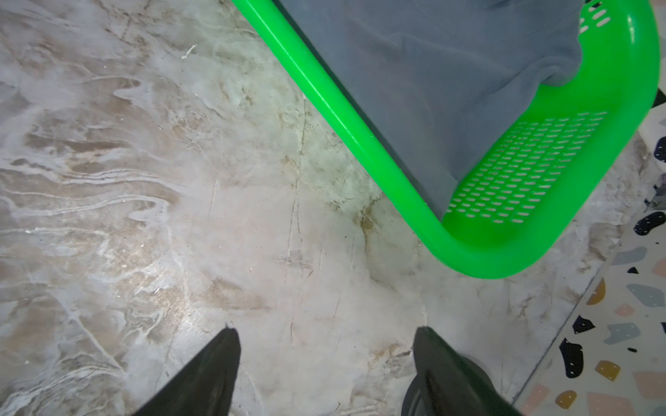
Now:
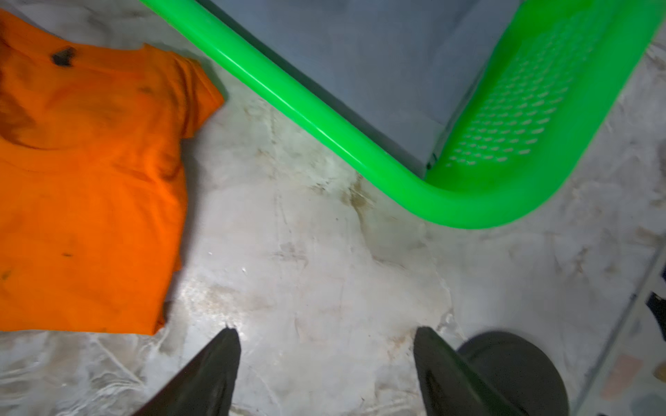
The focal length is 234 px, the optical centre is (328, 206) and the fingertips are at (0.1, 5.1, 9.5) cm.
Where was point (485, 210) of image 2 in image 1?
[488, 264]
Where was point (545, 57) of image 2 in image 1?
[537, 144]
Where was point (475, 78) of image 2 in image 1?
[487, 148]
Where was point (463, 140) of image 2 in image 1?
[463, 192]
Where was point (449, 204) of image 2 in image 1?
[459, 252]
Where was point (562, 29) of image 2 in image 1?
[552, 126]
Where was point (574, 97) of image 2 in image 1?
[560, 189]
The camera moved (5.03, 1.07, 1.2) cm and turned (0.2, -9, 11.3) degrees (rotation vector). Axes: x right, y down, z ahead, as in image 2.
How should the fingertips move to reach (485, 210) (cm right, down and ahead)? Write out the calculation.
Match in image 1: (488, 264)
Lens distortion: small
With the camera's turn undone = (488, 264) rotated by (-0.2, 9, -11.3) degrees = (559, 232)
Disparity in x = 559 - 485 = 74 px
Pixels from centre = 559 - 328 = 231 px
Depth = (focal length * move right - pixels from centre * move ahead) / disparity = (234 * 5.03 - 231 * 1.2) / 74 = (1177.02 - 277.2) / 74 = 899.82 / 74 = 12.2 cm
Right of the camera = (x - centre x) * depth / focal length = (485 - 328) * 12.2 / 234 = 8.2 cm
Down from the camera = (y - centre y) * depth / focal length = (210 - 206) * 12.2 / 234 = 0.2 cm
From the fingertips = (right, down, depth) - fingertips = (8.2, 0.2, 12.2) - (0.1, 5.1, 9.5) = (8.1, -4.9, 2.7) cm
Between the fingers? no
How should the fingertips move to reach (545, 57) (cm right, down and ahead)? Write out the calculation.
Match in image 1: (537, 144)
Lens distortion: small
With the camera's turn undone = (537, 144) rotated by (-0.2, 9, -11.3) degrees = (593, 84)
Disparity in x = 593 - 545 = 48 px
Pixels from centre = 593 - 328 = 265 px
Depth = (focal length * move right - pixels from centre * move ahead) / disparity = (234 * 5.03 - 265 * 1.2) / 48 = (1177.02 - 318) / 48 = 859.02 / 48 = 17.9 cm
Right of the camera ≈ 16.7 cm
Down from the camera ≈ -10.6 cm
From the fingertips = (right, down, depth) - fingertips = (16.7, -10.6, 17.9) - (0.1, 5.1, 9.5) = (16.6, -15.7, 8.4) cm
Between the fingers? no
